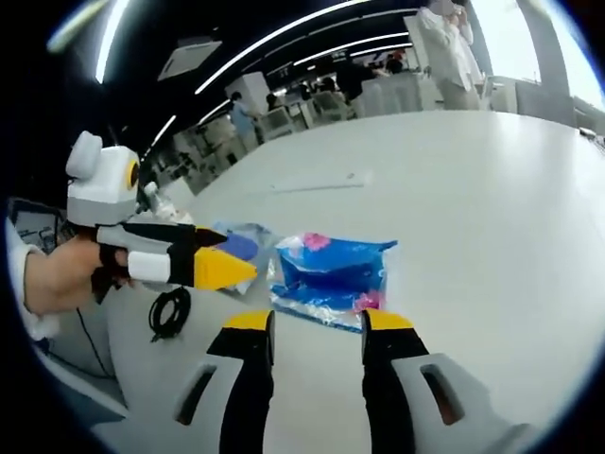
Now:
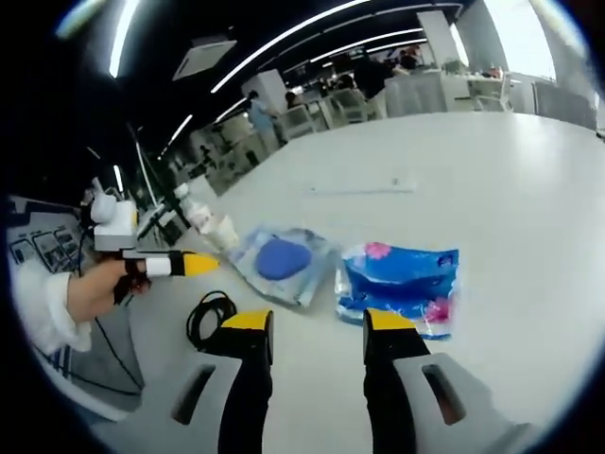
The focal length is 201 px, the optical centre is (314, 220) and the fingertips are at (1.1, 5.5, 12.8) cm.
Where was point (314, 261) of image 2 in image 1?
[259, 253]
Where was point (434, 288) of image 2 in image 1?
[366, 280]
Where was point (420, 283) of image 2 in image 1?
[349, 273]
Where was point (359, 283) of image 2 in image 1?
[292, 272]
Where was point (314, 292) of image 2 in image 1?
[252, 281]
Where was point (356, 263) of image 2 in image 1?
[292, 254]
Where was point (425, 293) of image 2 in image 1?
[357, 285]
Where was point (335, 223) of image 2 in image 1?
[286, 219]
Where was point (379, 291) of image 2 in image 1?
[311, 281]
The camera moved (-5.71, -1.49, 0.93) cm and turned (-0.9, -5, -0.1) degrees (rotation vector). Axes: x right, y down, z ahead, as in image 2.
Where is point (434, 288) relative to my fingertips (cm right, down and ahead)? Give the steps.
In image 1: (366, 280)
Lens distortion: too large to triangulate
Depth ~ 17.0 cm
Right of the camera ~ 12.3 cm
Down from the camera ~ 7.0 cm
Offset = (right, down, depth) - fingertips = (12.3, 7.0, 17.0) - (1.1, 5.5, 12.8) = (11.2, 1.5, 4.2) cm
Would the fingertips close on that exact spot? no
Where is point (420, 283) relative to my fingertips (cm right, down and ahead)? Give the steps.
In image 1: (349, 273)
Lens distortion: too large to triangulate
Depth ~ 17.1 cm
Right of the camera ~ 10.4 cm
Down from the camera ~ 6.2 cm
Offset = (right, down, depth) - fingertips = (10.4, 6.2, 17.1) - (1.1, 5.5, 12.8) = (9.3, 0.7, 4.3) cm
Would the fingertips close on that exact spot? no
